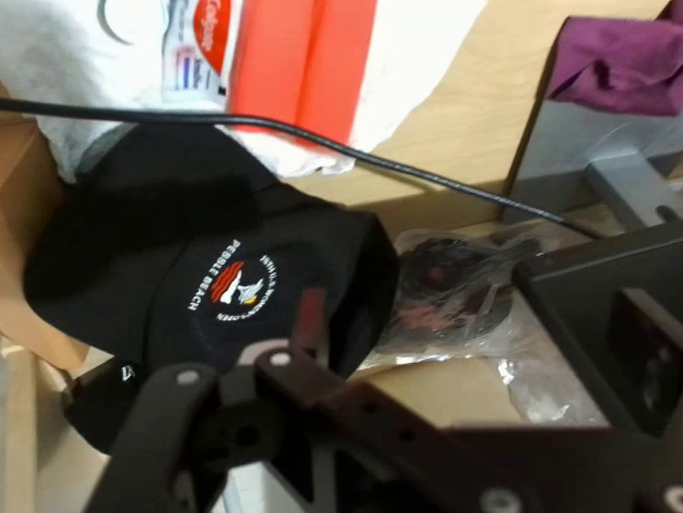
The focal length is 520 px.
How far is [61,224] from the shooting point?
0.308m

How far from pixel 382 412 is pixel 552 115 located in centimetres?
43.3

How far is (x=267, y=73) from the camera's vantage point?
1.042ft

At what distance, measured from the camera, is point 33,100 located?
0.296 m

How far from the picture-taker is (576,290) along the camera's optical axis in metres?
0.292

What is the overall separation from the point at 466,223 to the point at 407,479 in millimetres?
484

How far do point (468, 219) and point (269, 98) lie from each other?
27.8cm

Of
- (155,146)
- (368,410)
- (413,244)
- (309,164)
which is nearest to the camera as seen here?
(368,410)

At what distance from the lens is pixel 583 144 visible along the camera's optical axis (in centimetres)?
49.4

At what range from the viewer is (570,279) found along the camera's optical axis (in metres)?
0.297

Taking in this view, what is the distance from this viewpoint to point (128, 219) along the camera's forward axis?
31.4cm

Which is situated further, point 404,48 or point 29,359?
point 29,359

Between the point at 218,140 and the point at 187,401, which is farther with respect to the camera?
the point at 218,140

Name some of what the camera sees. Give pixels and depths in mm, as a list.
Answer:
- emblem-fronted black fabric cap (199,249): 332 mm

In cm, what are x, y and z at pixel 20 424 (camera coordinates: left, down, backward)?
(22.2, 11.6, -37.6)

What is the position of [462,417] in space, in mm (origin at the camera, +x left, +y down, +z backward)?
(-151, 202, -644)

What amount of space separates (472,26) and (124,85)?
22.7 centimetres

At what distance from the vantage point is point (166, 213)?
0.320 m
